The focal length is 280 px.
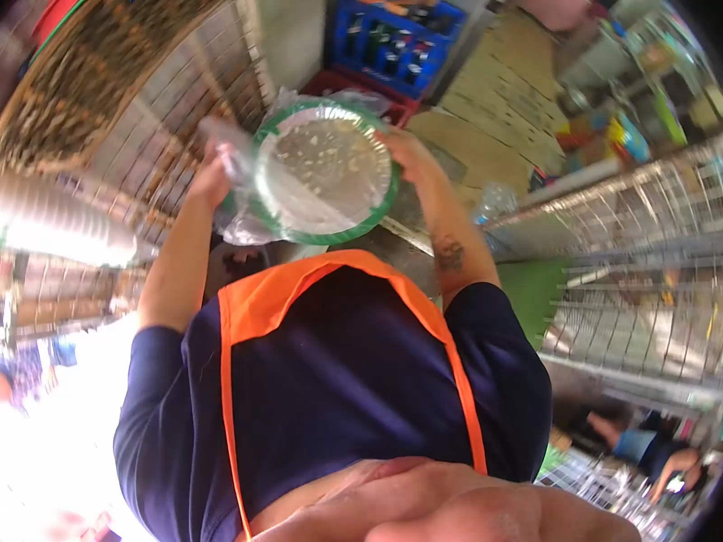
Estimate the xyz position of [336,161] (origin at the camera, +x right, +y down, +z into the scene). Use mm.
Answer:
(-39, -185, 443)

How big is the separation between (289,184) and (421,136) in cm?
111.6

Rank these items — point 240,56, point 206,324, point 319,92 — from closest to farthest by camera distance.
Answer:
1. point 206,324
2. point 240,56
3. point 319,92

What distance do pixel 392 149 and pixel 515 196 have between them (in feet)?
3.215

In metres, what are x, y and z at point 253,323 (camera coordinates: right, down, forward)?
(-0.103, 0.051, 0.251)

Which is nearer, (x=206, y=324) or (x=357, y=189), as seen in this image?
(x=206, y=324)

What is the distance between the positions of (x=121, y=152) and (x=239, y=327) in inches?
15.39

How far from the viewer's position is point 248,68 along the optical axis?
48.2 cm

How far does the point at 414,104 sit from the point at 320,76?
386 millimetres

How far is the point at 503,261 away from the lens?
3.121 feet

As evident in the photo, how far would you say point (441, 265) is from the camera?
0.411 metres

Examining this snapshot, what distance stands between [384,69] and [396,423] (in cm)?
105.9

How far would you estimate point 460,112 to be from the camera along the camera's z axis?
1.320 meters

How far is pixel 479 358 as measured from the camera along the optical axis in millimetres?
215

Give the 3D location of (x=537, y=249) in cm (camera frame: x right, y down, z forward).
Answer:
(59.1, -7.4, 79.9)

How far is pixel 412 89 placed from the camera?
0.877 metres

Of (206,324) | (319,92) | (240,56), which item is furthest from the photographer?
(319,92)

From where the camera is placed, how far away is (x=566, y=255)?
0.668 m

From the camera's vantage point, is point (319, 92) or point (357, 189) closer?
point (357, 189)

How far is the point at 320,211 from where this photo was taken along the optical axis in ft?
1.409

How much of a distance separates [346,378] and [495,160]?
1519mm

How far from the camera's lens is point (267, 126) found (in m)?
0.408
